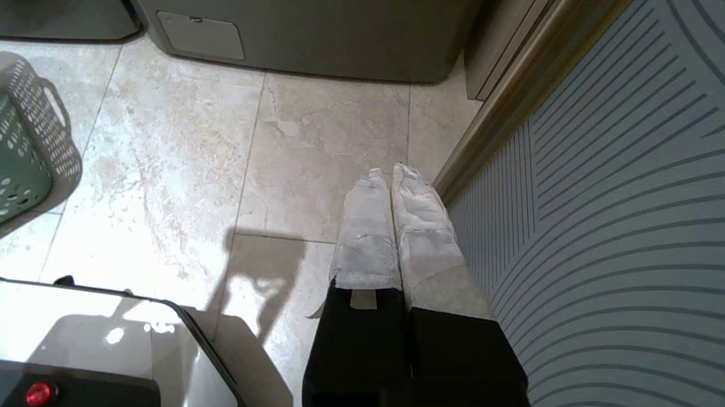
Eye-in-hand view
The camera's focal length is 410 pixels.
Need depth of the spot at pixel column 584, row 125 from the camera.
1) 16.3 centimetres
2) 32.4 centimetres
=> 2) 32.4 centimetres
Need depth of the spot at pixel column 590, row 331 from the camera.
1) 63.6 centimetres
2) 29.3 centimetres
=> 2) 29.3 centimetres
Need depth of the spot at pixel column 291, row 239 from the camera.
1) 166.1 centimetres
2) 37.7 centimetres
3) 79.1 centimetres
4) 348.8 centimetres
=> 3) 79.1 centimetres
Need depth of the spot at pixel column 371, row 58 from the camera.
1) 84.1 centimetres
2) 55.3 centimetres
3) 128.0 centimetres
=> 1) 84.1 centimetres
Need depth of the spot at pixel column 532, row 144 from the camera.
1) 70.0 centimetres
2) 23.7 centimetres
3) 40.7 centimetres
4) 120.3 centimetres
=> 3) 40.7 centimetres
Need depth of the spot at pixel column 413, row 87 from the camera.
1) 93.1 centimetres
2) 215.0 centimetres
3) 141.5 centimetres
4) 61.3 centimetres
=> 1) 93.1 centimetres
